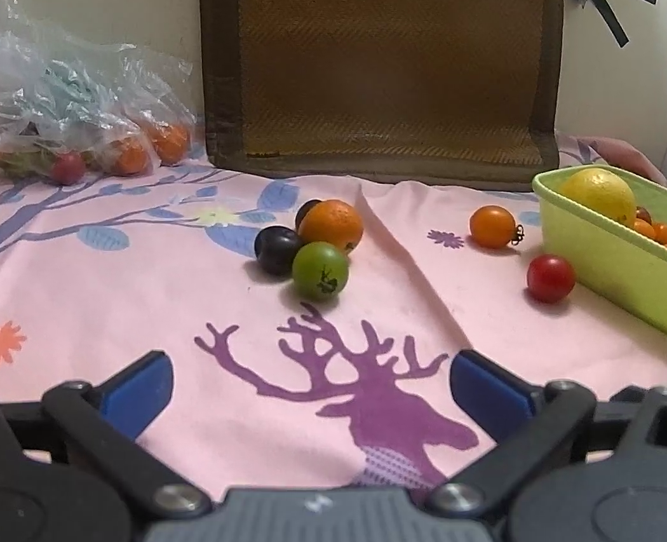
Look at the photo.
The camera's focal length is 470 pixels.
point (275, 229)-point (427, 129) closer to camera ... point (275, 229)
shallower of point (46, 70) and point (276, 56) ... point (46, 70)
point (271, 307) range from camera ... 0.229 m
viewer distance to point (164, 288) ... 0.231 m
